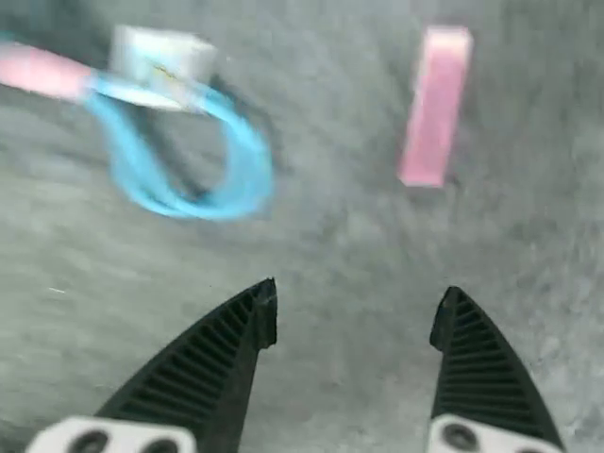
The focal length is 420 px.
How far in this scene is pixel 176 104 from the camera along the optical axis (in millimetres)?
181

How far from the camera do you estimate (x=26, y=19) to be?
0.171 meters

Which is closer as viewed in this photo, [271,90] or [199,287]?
[271,90]

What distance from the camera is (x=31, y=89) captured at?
173 millimetres

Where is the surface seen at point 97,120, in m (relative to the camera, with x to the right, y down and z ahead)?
(-0.092, -0.046, 0.184)

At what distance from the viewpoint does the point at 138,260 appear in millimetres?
206

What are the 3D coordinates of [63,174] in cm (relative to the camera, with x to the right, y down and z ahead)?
(-11.1, -2.4, 19.1)

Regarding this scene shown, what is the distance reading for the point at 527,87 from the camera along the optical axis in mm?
182

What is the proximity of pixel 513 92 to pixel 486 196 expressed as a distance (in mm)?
46

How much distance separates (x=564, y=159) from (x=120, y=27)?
19.8 centimetres

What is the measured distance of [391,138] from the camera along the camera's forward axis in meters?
0.188

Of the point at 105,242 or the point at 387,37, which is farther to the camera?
the point at 105,242

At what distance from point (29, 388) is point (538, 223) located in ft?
0.909

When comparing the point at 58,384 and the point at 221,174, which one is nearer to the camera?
the point at 221,174

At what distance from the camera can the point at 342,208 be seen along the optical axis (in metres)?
0.198

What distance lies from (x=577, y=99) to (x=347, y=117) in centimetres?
9.8

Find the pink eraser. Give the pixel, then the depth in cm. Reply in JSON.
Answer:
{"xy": [434, 104], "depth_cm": 16.9}

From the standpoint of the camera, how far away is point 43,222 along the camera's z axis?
0.198m
